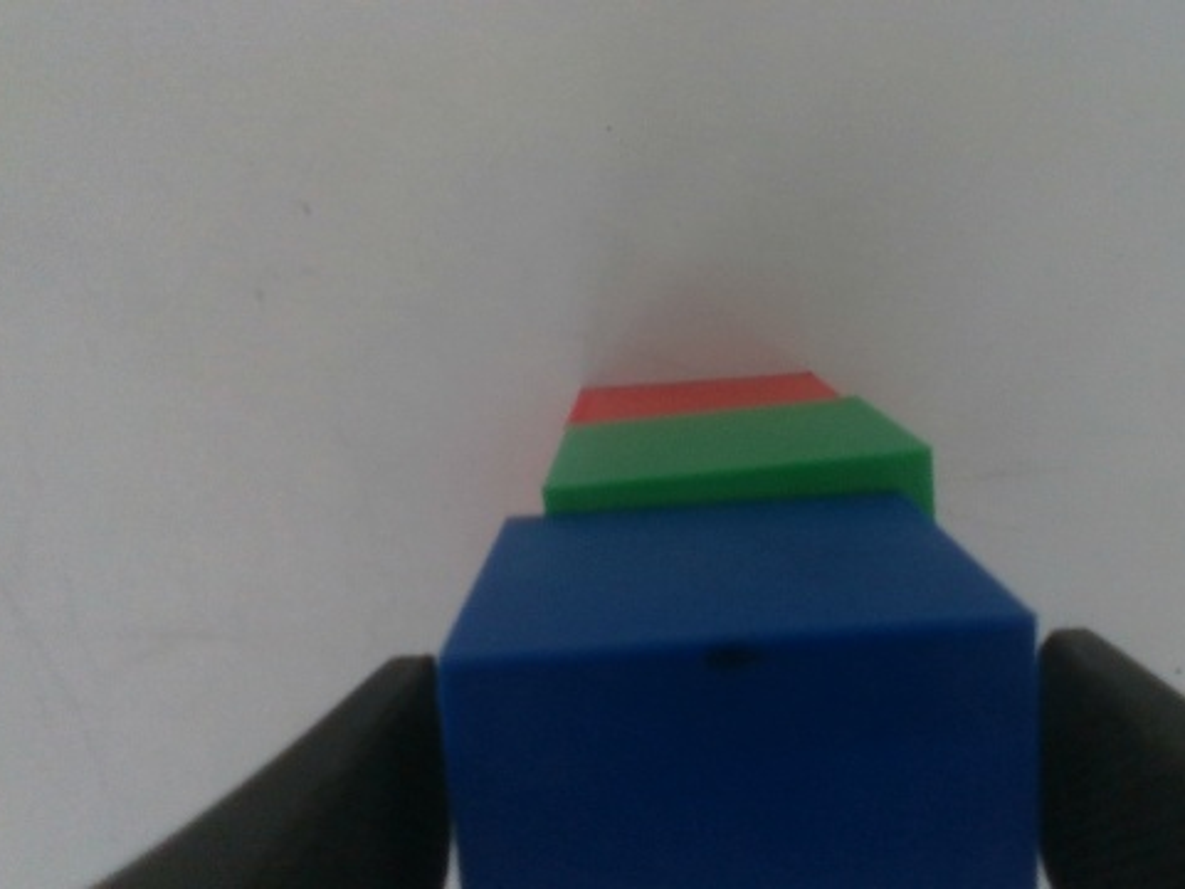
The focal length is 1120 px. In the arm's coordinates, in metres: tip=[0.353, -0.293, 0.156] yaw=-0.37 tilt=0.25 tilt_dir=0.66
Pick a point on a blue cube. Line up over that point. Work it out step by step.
Blue cube: pixel (736, 717)
Spot straight below the gripper: (752, 736)
Error right in the image: about -0.003 m
Error up in the image: about 0.004 m
Image right, in the arm's axes = (cos(yaw), sin(yaw)) = (cos(-0.37), sin(-0.37)) = (0.932, -0.362)
Image up, in the arm's axes = (-sin(yaw), cos(yaw)) = (0.362, 0.932)
Move = error right * image right + error up * image up = -0.003 * (0.932, -0.362) + 0.004 * (0.362, 0.932) = (-0.001, 0.005) m
New position = tip + move = (0.353, -0.293) + (-0.001, 0.005) = (0.352, -0.288) m
Distance to move = sqrt((-0.001)^2 + 0.005^2) = 0.005 m
Lined up already (within 0.02 m)? 0.005 < 0.02, so yes
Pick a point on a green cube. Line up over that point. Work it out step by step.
Green cube: pixel (741, 458)
Spot straight below the gripper: (752, 736)
Error right in the image: about 0.009 m
Error up in the image: about 0.019 m
Image right, in the arm's axes = (cos(yaw), sin(yaw)) = (cos(-0.37), sin(-0.37)) = (0.932, -0.362)
Image up, in the arm's axes = (-sin(yaw), cos(yaw)) = (0.362, 0.932)
Move = error right * image right + error up * image up = 0.009 * (0.932, -0.362) + 0.019 * (0.362, 0.932) = (0.015, 0.014) m
New position = tip + move = (0.353, -0.293) + (0.015, 0.014) = (0.368, -0.279) m
Distance to move = sqrt(0.015^2 + 0.014^2) = 0.021 m
Lined up already (within 0.02 m)? 0.021 >= 0.02, so no
